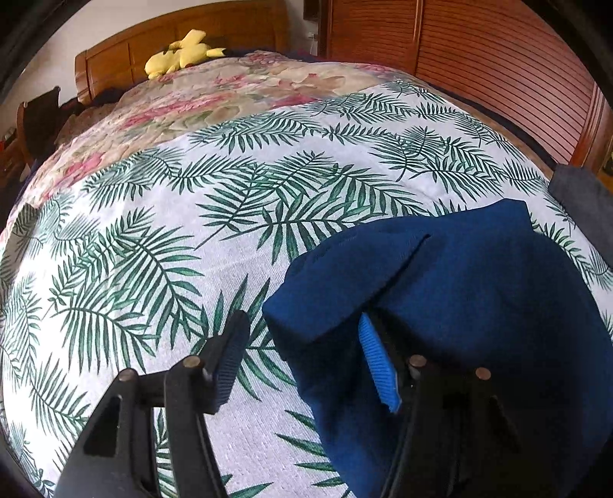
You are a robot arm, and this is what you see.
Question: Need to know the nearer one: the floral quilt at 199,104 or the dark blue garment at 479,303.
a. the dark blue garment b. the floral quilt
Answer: a. the dark blue garment

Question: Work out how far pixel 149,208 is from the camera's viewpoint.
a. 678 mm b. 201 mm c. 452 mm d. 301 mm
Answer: b. 201 mm

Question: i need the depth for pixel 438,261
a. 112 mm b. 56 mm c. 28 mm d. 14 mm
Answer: a. 112 mm

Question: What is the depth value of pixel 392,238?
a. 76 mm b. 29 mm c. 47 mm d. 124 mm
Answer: d. 124 mm

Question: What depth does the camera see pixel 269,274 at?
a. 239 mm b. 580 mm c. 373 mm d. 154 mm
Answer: d. 154 mm

